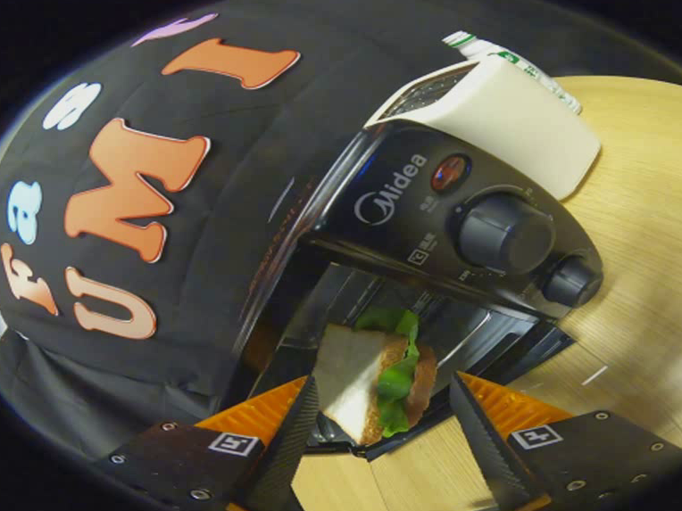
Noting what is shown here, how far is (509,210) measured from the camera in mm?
97

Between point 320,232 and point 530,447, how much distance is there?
0.355ft

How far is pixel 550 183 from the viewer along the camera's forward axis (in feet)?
0.621

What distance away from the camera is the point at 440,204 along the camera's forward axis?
0.107m

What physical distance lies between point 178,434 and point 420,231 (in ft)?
0.406

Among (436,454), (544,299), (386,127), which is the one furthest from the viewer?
(436,454)

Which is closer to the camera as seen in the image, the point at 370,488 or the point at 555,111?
the point at 555,111

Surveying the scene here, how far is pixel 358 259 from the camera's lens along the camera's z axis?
0.115 metres

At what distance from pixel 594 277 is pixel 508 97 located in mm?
149

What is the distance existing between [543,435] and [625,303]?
0.492ft

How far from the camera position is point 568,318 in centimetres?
16.4

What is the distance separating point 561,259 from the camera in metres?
0.127

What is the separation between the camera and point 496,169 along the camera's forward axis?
0.103 meters

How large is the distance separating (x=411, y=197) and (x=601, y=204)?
18.9 centimetres

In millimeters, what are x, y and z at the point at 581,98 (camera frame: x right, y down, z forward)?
(249, -212, 189)

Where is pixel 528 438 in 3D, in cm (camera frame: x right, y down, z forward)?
(5.3, 6.1, 5.6)

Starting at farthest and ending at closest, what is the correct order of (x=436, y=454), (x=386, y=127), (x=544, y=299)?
(x=436, y=454) > (x=544, y=299) > (x=386, y=127)

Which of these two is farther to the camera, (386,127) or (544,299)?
(544,299)

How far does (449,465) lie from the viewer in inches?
7.55

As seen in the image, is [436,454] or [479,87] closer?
[479,87]

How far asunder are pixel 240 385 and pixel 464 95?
24.9 centimetres

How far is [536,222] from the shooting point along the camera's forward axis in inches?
3.68

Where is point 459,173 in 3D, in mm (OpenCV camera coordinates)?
(44, -37, 102)
